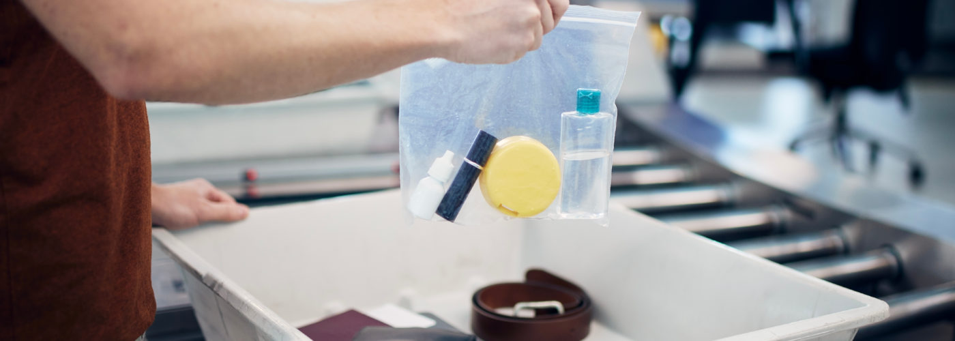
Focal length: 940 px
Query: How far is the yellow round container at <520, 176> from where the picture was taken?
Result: Roughly 862 mm.
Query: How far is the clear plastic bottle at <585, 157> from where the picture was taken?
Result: Roughly 941 mm.
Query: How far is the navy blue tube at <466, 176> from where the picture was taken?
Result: Roughly 877 mm.
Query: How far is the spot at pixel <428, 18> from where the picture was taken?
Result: Roughly 756 mm.
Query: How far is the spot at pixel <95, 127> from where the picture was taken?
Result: Roughly 760 mm.
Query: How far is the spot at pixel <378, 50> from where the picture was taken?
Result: Roughly 723 mm.
